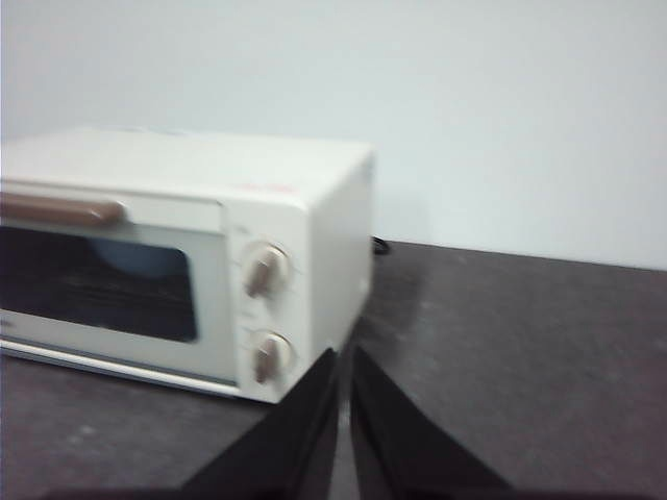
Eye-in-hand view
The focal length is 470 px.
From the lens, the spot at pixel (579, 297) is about 60.9 cm away.
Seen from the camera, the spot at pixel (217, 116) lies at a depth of 75.0 cm.
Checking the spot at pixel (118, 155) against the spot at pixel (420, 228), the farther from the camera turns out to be the spot at pixel (420, 228).
